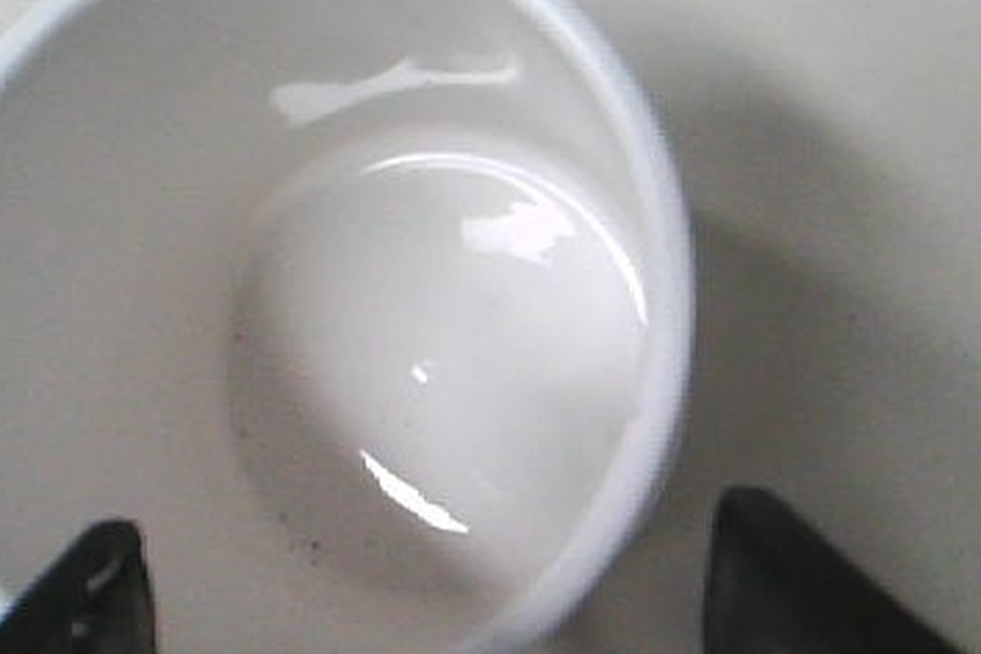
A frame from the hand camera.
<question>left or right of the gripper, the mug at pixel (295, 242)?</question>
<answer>Left, judging by the image.</answer>
